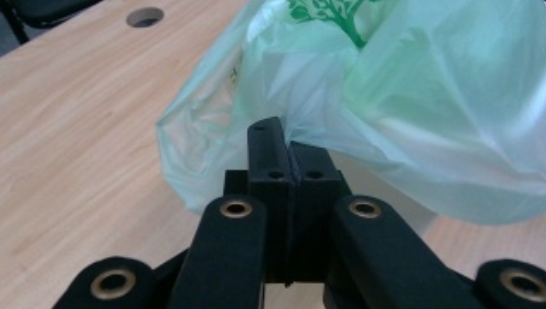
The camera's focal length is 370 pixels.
Let me check the distance from point column 33, row 266 to the green bag at column 430, row 78.
A. 0.199 m B. 0.290 m
B.
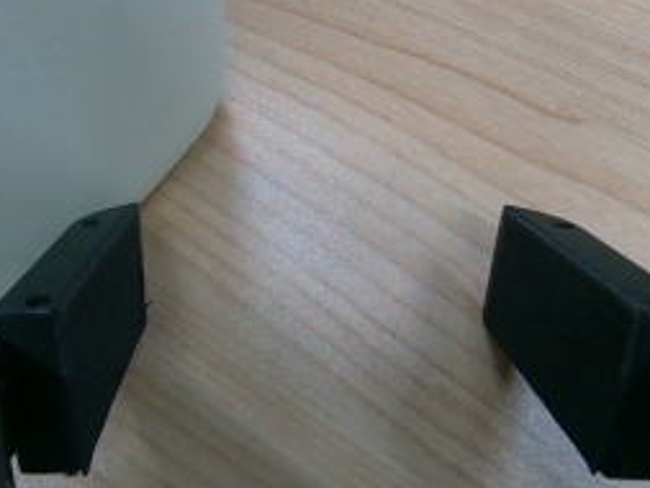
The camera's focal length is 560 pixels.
Let me check the distance from point column 556, row 288 to point column 448, row 481.
A. 0.039 m B. 0.066 m
A.
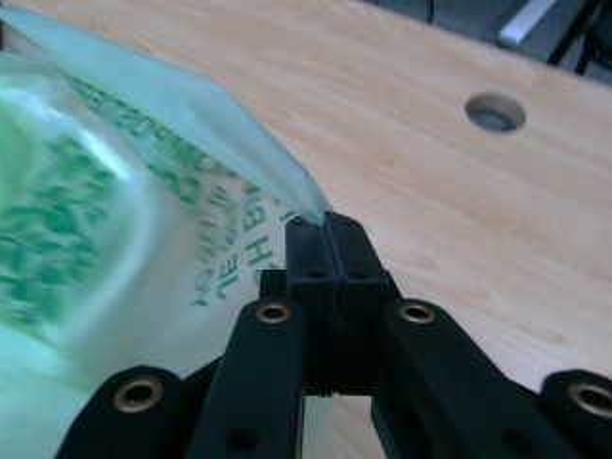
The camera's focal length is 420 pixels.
Let me check the distance from point column 312, row 213 to point column 184, row 46.
A. 0.092 m B. 0.373 m C. 0.185 m
B.
